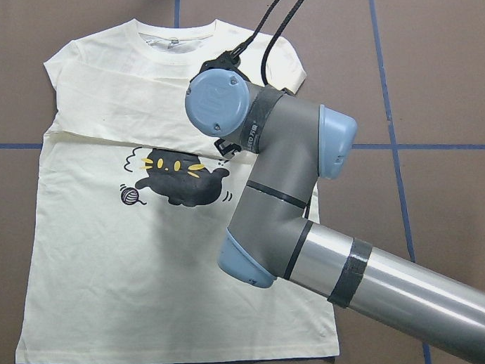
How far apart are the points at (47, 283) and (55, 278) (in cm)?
1.5
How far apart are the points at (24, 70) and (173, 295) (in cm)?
52.3
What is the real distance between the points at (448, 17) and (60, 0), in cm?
80.4
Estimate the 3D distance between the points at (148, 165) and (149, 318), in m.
0.270
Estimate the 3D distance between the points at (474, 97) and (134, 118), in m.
0.649
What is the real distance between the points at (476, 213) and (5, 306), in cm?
81.5
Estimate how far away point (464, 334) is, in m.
0.494
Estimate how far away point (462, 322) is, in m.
0.493
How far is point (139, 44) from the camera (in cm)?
96.8
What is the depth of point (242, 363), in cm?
76.3
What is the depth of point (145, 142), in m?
0.898
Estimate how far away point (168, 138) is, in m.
0.893
